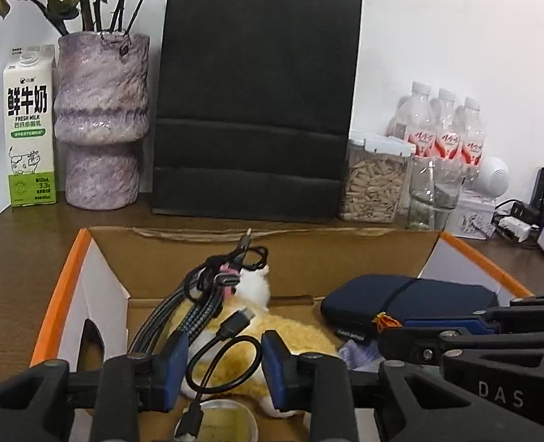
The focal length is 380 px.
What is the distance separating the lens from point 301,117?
0.48m

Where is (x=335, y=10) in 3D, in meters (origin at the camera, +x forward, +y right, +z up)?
(0.432, 0.089, 0.272)

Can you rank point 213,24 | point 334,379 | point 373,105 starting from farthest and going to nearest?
1. point 373,105
2. point 213,24
3. point 334,379

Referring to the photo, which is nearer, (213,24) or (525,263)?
(213,24)

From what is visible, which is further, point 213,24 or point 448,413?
point 213,24

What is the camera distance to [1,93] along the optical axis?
1.583 ft

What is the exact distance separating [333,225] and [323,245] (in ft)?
0.71

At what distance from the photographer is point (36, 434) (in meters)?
0.05

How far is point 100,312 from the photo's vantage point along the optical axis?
0.714 ft

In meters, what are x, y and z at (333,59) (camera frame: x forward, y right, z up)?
(0.456, 0.084, 0.208)

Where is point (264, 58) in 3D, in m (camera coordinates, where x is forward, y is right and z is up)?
(0.450, -0.005, 0.206)

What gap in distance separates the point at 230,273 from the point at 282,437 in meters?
0.10

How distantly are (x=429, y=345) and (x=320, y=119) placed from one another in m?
0.37

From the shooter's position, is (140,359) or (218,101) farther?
(218,101)

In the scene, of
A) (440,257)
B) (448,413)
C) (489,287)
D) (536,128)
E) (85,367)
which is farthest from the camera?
(536,128)

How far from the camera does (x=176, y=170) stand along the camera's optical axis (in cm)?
47.5

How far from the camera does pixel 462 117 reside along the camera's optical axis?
61.3 centimetres

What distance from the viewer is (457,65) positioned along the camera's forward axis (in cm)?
60.1

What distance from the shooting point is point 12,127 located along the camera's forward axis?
418 mm

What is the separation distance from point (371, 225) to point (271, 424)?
404 mm

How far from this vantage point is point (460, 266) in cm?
32.2

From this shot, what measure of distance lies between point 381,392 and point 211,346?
0.11 m

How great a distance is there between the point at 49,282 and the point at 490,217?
0.64m
